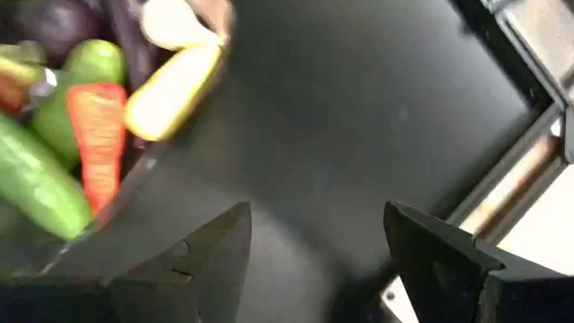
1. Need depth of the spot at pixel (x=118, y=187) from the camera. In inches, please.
About 11.1 inches.
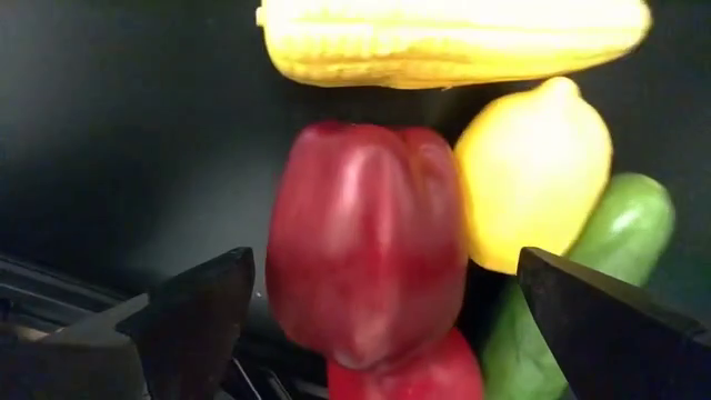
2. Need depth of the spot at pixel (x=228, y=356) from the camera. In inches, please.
About 3.5 inches.
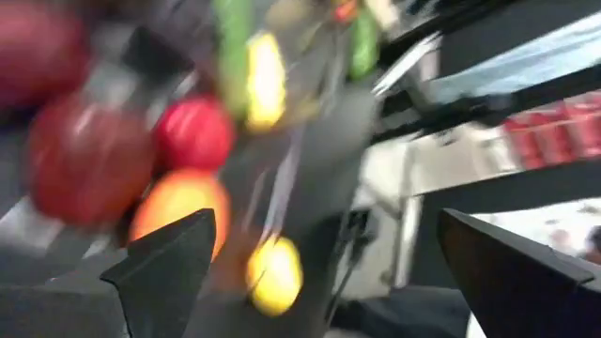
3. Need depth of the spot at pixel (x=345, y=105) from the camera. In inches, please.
About 20.9 inches.
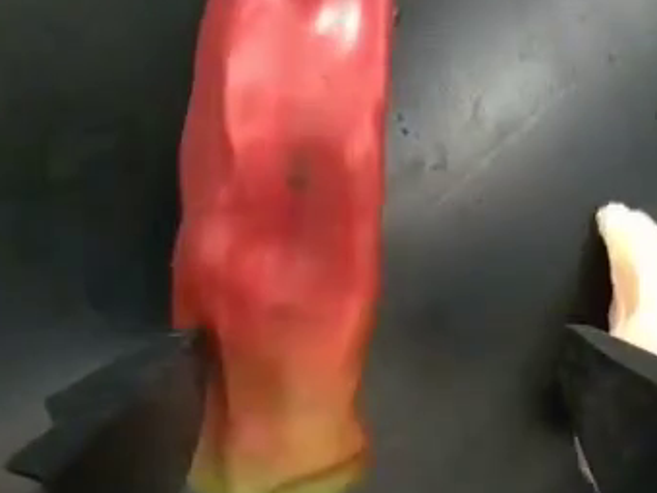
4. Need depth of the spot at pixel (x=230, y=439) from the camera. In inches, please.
About 4.1 inches.
